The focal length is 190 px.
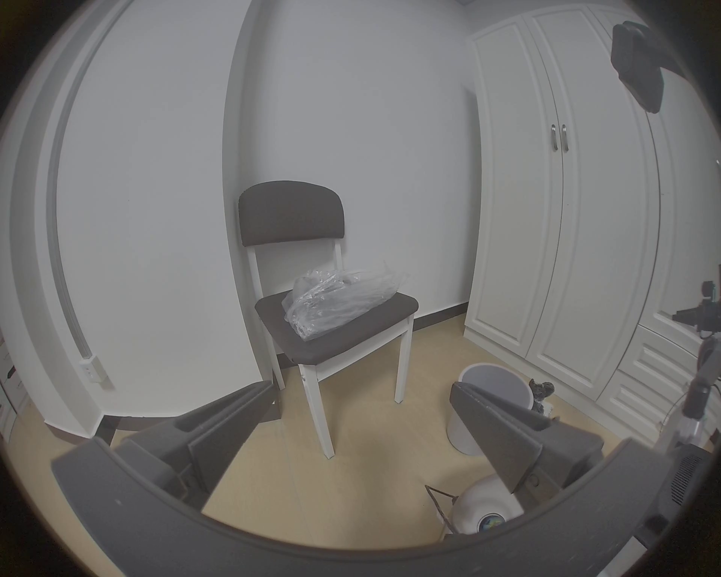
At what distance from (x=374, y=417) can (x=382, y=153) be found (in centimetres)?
108.2

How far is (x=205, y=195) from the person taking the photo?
347 mm

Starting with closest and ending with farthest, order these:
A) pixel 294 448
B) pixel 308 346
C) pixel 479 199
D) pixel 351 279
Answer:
pixel 308 346
pixel 351 279
pixel 294 448
pixel 479 199

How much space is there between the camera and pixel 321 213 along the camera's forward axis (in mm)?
664

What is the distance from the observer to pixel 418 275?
3.472 ft

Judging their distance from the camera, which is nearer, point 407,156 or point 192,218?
point 192,218

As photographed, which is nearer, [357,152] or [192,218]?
[192,218]

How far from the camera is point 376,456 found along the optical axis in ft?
1.594

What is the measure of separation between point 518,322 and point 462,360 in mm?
334

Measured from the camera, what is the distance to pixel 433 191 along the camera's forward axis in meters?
0.929

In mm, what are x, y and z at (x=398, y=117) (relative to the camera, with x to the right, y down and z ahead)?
(180, -815, 720)

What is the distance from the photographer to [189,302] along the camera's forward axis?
398 millimetres

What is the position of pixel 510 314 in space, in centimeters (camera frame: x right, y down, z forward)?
(71.7, 12.3, 78.3)

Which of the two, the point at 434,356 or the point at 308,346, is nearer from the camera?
the point at 308,346

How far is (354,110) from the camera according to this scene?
2.101ft

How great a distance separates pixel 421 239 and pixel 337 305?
30.42 inches

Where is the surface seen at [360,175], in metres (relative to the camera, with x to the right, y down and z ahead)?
(0.000, -0.483, 0.751)

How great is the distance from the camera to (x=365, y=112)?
2.165ft

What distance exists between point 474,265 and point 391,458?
127.5 cm

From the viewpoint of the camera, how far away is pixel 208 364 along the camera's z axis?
1.513ft

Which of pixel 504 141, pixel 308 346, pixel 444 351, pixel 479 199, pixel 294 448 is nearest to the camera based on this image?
pixel 308 346

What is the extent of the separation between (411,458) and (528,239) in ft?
3.082

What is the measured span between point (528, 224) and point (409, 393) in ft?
2.863
